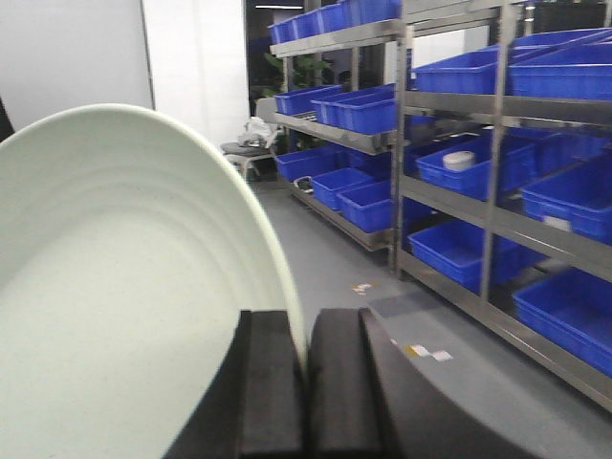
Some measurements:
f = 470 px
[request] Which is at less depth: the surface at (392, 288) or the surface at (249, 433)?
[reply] surface at (249, 433)
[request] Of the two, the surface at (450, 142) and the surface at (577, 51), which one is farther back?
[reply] surface at (450, 142)
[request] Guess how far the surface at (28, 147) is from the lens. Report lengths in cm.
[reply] 16
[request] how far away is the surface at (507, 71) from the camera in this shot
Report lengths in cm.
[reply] 170
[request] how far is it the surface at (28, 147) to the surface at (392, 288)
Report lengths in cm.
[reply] 233
